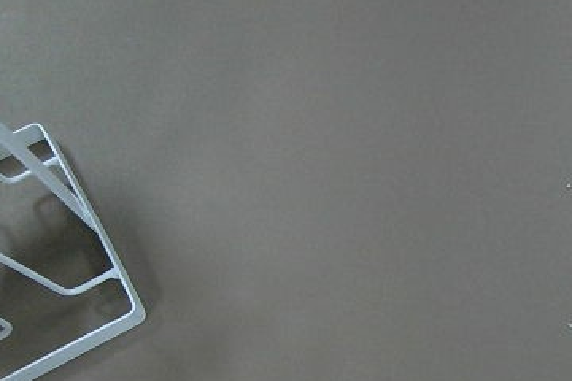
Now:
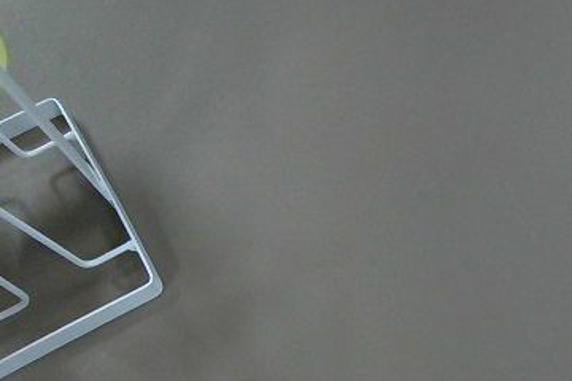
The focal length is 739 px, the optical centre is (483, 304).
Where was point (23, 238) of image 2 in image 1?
[3, 268]
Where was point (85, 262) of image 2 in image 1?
[67, 290]
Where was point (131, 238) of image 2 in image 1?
[113, 266]
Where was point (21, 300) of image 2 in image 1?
[3, 329]
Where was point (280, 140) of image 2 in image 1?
[264, 165]
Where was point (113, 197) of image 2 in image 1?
[96, 224]
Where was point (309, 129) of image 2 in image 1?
[292, 154]
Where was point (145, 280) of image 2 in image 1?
[128, 308]
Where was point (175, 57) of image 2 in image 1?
[160, 81]
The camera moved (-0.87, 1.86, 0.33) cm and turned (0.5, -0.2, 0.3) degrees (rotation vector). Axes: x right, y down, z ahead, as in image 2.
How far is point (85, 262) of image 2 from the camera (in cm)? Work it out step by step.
Match in image 1: (67, 290)
Lens distortion: small
Corrected for the turn = (67, 290) rotated by (-0.5, 0.2, -0.3) degrees = (70, 299)
Disparity in y = 299 − 262 = 37 px
Pixels from centre = 299 − 304 = -5 px
Depth = (focal length × move down − pixels from centre × move ahead) ÷ disparity = (739 × 1.86 − (-5) × 0.33) ÷ 37 = (1374.54 − (-1.65)) ÷ 37 = 1376.19 ÷ 37 = 37.2 cm
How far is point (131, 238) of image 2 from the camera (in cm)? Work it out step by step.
Match in image 1: (113, 266)
Lens distortion: small
Corrected for the turn = (113, 266) rotated by (-0.5, 0.2, -0.3) degrees = (116, 274)
Disparity in y = 274 − 238 = 36 px
Pixels from centre = 274 − 304 = -30 px
Depth = (focal length × move down − pixels from centre × move ahead) ÷ disparity = (739 × 1.86 − (-30) × 0.33) ÷ 36 = (1374.54 − (-9.9)) ÷ 36 = 1384.44 ÷ 36 = 38.5 cm
